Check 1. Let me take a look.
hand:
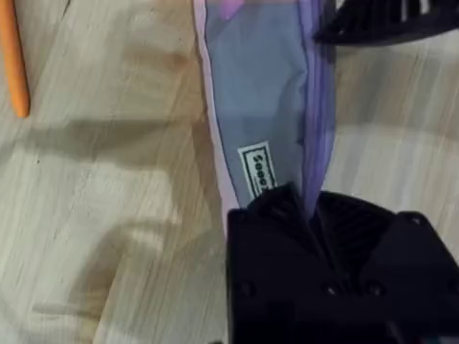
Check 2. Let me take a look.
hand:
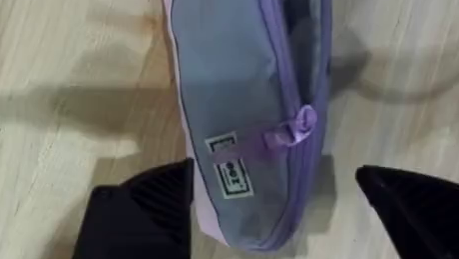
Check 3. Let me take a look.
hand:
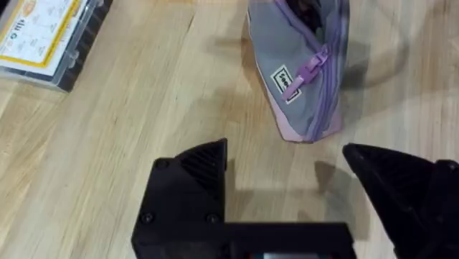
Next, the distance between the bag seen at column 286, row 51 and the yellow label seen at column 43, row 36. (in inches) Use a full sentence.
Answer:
The real-world distance between the bag seen at column 286, row 51 and the yellow label seen at column 43, row 36 is approximately 13.1 in.
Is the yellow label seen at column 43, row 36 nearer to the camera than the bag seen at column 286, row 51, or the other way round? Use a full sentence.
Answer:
In the depth comparison of the bag seen at column 286, row 51 and the yellow label seen at column 43, row 36, the closer one is the bag.
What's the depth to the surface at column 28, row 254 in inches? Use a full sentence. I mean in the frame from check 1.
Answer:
From where the picture was taken, the surface at column 28, row 254 is about 9.2 in away.
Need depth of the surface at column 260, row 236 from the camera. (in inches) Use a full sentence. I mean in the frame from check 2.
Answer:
The image puts the surface at column 260, row 236 at a depth of 8.5 in.
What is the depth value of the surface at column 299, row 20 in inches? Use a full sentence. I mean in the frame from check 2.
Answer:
The surface at column 299, row 20 has a depth from the camera of 7.6 in.
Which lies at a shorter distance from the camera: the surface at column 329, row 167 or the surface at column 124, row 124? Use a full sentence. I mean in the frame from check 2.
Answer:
Out of the surface at column 329, row 167 and the surface at column 124, row 124, closest to the camera is the surface at column 124, row 124.
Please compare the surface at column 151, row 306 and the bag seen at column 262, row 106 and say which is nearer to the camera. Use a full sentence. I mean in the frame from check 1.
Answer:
Of the surface at column 151, row 306 and the bag seen at column 262, row 106, the one in front from the camera's view is the bag seen at column 262, row 106.
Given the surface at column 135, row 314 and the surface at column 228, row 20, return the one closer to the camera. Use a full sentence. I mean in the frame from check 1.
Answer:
Between the surface at column 135, row 314 and the surface at column 228, row 20, the one closer to the camera is the surface at column 228, row 20.
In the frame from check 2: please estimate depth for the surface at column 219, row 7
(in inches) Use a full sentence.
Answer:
The image puts the surface at column 219, row 7 at a depth of 8.0 in.
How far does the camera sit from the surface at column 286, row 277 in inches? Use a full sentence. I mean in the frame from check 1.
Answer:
In camera coordinates, the surface at column 286, row 277 has a depth of 4.7 in.
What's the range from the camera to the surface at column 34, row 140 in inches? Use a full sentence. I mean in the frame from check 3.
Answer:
The image puts the surface at column 34, row 140 at a depth of 14.0 in.
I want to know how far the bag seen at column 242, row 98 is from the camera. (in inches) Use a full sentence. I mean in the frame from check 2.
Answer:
In camera coordinates, the bag seen at column 242, row 98 has a depth of 7.9 in.
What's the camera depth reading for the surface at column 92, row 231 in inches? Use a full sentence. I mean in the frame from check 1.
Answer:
Along the camera's viewing axis, the surface at column 92, row 231 is 9.6 in out.
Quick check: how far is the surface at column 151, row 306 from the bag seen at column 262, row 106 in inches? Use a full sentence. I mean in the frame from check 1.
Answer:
A straight line from the surface at column 151, row 306 to the bag seen at column 262, row 106 would be 6.4 in long.
